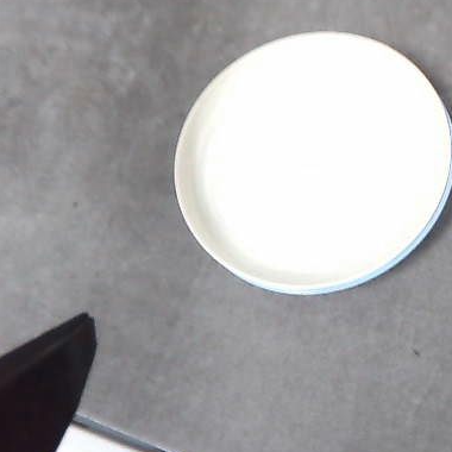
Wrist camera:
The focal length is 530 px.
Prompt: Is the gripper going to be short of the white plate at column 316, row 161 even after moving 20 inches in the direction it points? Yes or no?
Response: no

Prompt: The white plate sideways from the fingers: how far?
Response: right: 0.8 inches

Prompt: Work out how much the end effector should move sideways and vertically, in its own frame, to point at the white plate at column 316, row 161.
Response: right: 0.8 inches and down: 2.0 inches

